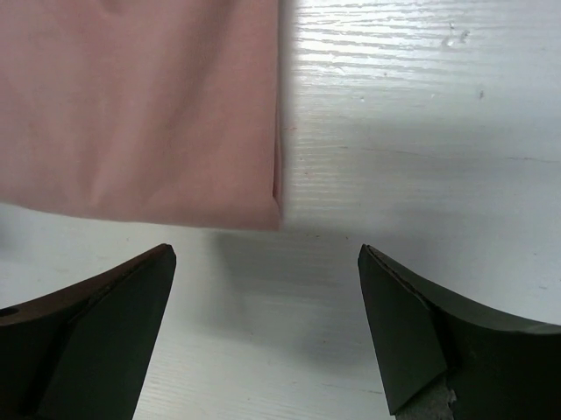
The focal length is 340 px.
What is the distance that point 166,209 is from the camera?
182 millimetres

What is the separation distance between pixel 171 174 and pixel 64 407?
117 mm

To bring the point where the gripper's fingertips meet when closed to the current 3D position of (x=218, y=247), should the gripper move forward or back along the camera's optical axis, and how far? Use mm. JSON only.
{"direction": "forward", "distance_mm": 32}

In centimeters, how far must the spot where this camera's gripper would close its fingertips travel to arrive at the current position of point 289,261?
2.9

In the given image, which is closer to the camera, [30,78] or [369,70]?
[369,70]

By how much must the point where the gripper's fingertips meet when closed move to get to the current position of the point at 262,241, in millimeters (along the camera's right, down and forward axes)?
(-3, -3, 26)

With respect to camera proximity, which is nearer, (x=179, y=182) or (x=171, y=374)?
(x=179, y=182)

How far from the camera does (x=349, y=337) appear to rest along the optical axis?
0.596 feet

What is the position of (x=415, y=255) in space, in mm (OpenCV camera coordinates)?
(63, 19, 160)

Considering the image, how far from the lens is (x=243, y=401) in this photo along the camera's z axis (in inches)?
8.40

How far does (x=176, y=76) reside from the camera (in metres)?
0.16

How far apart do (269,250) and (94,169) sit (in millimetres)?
105

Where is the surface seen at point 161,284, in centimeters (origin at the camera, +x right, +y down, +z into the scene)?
(-4.7, 2.7, 13.4)

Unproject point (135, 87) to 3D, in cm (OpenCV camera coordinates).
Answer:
(-7.0, -6.2, 16.4)

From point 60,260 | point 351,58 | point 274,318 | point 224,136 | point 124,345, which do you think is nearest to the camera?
point 124,345

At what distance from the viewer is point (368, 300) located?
13.6cm

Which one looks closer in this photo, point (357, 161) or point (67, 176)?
point (357, 161)

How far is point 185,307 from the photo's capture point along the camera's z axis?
0.655ft

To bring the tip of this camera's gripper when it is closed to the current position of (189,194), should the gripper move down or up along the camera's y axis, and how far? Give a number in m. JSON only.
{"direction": "up", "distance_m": 0.027}

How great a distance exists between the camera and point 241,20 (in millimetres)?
144

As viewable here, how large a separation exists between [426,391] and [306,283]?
0.321ft

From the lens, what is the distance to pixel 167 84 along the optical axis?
0.16 m

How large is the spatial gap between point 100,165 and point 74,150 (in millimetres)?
17

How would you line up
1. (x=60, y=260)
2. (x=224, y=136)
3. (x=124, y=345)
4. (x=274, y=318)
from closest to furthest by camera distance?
(x=124, y=345), (x=224, y=136), (x=274, y=318), (x=60, y=260)

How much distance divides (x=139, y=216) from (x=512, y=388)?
0.579ft

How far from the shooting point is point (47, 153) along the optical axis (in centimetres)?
18.7
